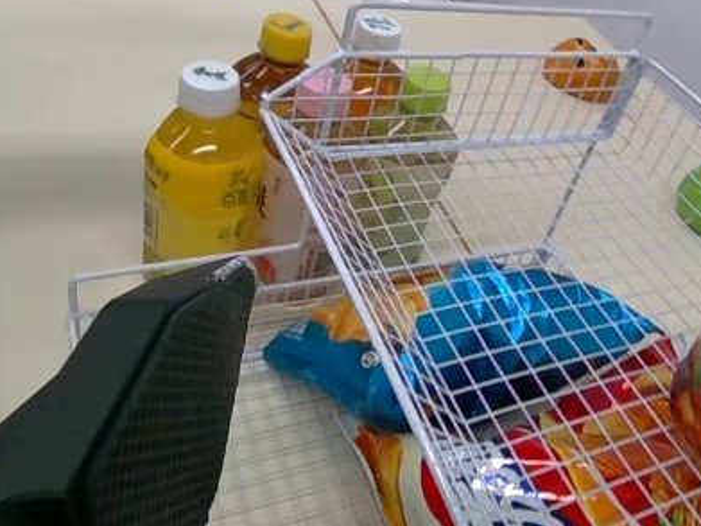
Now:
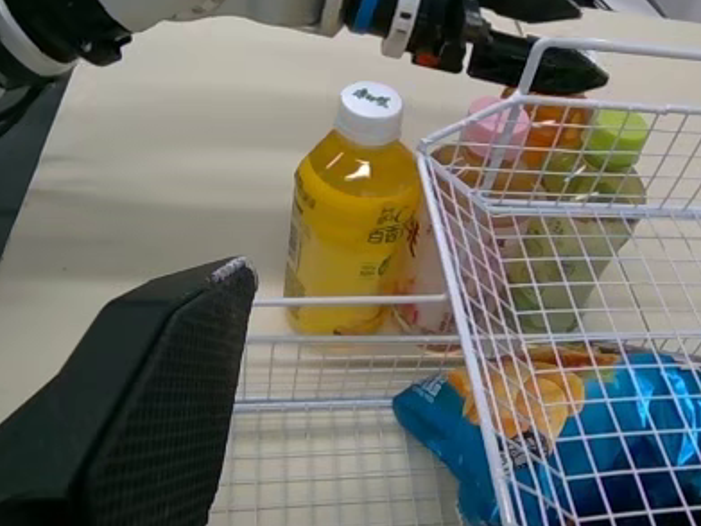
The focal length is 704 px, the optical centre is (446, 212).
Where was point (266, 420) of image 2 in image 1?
hidden
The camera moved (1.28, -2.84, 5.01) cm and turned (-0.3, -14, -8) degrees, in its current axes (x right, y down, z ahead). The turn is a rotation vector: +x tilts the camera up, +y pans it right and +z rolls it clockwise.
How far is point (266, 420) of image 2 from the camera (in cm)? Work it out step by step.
Match in image 1: hidden, so can't triangulate
Depth by eye ≈ 33.8 cm
